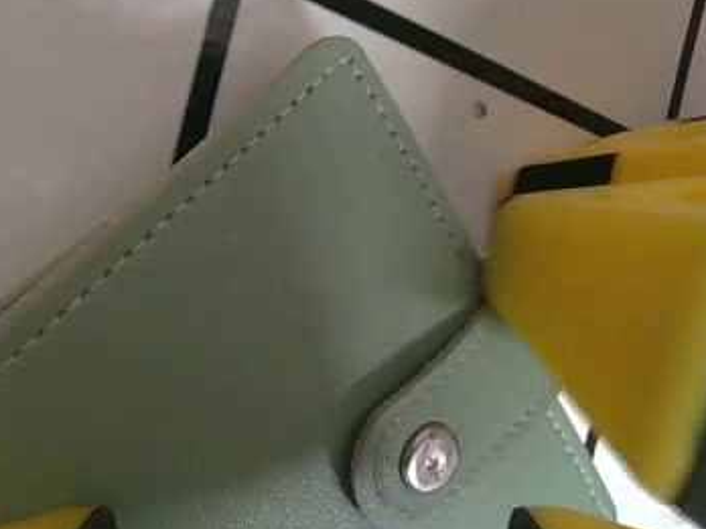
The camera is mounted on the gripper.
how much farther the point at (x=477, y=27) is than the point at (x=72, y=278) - 0.044 meters
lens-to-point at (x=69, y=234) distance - 0.094 meters
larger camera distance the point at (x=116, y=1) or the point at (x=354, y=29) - the point at (x=354, y=29)
